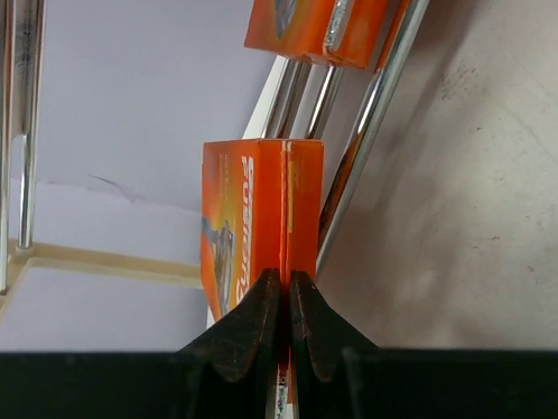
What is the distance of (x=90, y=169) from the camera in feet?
2.060

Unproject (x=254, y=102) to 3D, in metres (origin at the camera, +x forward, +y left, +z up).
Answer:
(0.523, 0.028, 0.126)

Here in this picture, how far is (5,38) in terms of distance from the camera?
23.4cm

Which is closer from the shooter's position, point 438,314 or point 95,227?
point 438,314

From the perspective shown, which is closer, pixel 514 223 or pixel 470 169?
pixel 514 223

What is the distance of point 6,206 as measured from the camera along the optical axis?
277 mm

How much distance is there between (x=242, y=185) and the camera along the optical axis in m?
0.163

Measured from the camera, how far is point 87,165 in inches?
24.45

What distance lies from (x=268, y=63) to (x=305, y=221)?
378 mm

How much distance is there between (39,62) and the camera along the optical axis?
286 millimetres

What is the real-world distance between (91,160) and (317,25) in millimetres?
531

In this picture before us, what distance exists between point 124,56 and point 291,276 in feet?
1.391

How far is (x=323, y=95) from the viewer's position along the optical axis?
22.0 cm

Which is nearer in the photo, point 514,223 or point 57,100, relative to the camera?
point 514,223

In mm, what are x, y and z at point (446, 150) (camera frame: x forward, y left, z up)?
(162, -62, 22)

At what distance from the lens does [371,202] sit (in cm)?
21.0

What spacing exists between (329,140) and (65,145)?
0.449m

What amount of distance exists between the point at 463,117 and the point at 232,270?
0.107m

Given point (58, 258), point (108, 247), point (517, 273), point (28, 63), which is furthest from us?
point (108, 247)

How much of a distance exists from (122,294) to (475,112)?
55.1 centimetres

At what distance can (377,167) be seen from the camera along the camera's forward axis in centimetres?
21.0

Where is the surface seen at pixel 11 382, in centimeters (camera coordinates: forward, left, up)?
(3.2, 2.0, -1.3)

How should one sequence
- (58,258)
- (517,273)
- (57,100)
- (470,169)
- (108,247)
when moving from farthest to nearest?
1. (108,247)
2. (57,100)
3. (58,258)
4. (470,169)
5. (517,273)
